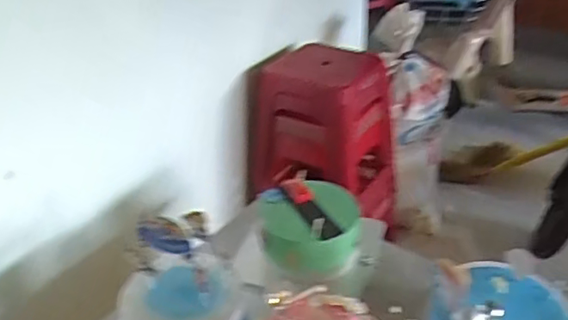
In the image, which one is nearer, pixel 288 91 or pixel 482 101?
pixel 288 91

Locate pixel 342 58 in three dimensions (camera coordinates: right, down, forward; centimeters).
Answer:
(15.8, -27.1, 153.4)

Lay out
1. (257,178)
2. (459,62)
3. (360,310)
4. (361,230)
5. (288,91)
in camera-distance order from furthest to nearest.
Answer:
(459,62), (257,178), (288,91), (361,230), (360,310)

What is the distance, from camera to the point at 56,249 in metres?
1.191

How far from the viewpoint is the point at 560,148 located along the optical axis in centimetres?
212.0

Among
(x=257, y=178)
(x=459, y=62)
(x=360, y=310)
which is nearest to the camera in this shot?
(x=360, y=310)

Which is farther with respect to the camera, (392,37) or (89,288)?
(392,37)

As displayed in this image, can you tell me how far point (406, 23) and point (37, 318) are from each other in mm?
1493

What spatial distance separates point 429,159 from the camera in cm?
211.0

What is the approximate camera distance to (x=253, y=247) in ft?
3.602

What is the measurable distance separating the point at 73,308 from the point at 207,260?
17.85 inches

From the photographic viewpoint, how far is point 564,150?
2.099m

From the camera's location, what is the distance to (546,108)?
2582mm

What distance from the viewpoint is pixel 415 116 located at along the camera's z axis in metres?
1.887

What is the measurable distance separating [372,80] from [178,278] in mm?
905

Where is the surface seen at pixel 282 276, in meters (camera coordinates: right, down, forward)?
(-0.003, 0.228, 1.118)

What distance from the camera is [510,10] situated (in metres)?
2.659

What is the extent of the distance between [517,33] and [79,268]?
229.7cm

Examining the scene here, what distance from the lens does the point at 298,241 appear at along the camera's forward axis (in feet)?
3.432

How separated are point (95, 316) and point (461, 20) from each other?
6.562ft

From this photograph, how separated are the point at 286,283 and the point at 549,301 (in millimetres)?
474

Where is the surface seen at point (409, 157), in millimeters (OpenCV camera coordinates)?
(436, -7, 1993)

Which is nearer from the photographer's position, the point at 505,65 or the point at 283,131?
the point at 283,131
